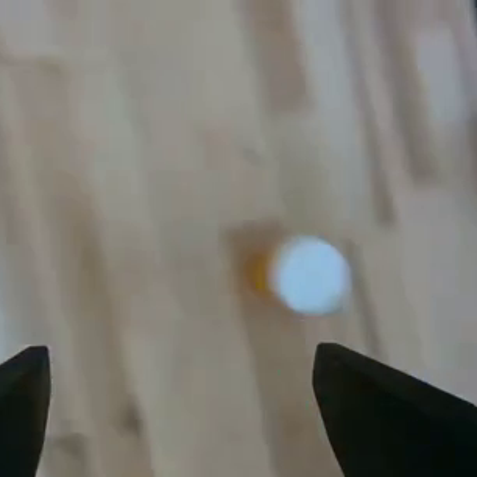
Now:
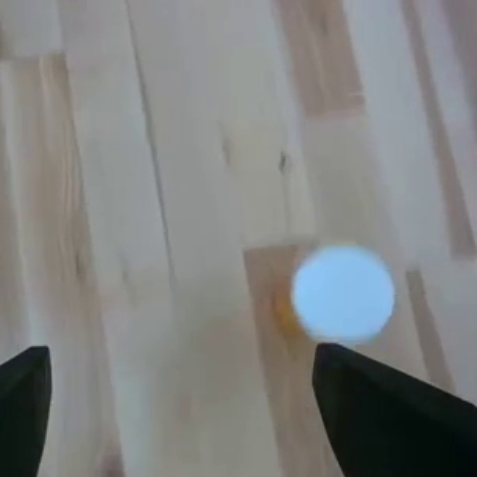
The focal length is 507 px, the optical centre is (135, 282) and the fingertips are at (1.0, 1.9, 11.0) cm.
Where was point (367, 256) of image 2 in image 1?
[327, 246]
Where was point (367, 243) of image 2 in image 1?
[319, 224]
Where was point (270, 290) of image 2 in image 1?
[245, 263]
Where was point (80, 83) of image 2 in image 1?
[74, 85]
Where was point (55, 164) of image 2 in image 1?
[58, 163]
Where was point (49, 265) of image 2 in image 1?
[61, 253]
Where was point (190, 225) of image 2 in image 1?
[178, 211]
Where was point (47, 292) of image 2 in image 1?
[62, 276]
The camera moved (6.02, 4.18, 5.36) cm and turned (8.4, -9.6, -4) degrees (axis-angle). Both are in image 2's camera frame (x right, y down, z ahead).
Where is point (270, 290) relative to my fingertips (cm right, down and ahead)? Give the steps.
Match in image 1: (245, 263)
Lens distortion: small
Corrected for the turn = (245, 263) rotated by (-8.4, 9.6, 4) degrees = (338, 350)
Parallax in x = 338 - 270 = 68 px
Pixels from centre = 338 - 135 = 203 px
Depth = (focal length * move right - pixels from centre * move ahead) / parallax = (507 * 6.02 - 203 * 5.36) / 68 = (3052.14 - 1088.08) / 68 = 1964.06 / 68 = 28.9 cm
Right of the camera = (x - centre x) * depth / focal length = (270 - 135) * 28.9 / 507 = 7.7 cm
Down from the camera = (y - centre y) * depth / focal length = (290 - 282) * 28.9 / 507 = 0.5 cm
Offset = (right, down, depth) - fingertips = (7.7, 0.5, 28.9) - (1.0, 1.9, 11.0) = (6.7, -1.4, 17.9) cm
Between the fingers? no
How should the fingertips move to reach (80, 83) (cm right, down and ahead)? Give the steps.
Match in image 1: (74, 85)
Lens distortion: small
Corrected for the turn = (74, 85) rotated by (-8.4, 9.6, 4) degrees = (171, 167)
Parallax in x = 171 - 80 = 91 px
Pixels from centre = 171 - 135 = 36 px
Depth = (focal length * move right - pixels from centre * move ahead) / parallax = (507 * 6.02 - 36 * 5.36) / 91 = (3052.14 - 192.96) / 91 = 2859.18 / 91 = 31.4 cm
Right of the camera = (x - centre x) * depth / focal length = (80 - 135) * 31.4 / 507 = -3.4 cm
Down from the camera = (y - centre y) * depth / focal length = (83 - 282) * 31.4 / 507 = -12.3 cm
Offset = (right, down, depth) - fingertips = (-3.4, -12.3, 31.4) - (1.0, 1.9, 11.0) = (-4.4, -14.2, 20.4) cm
Between the fingers? no
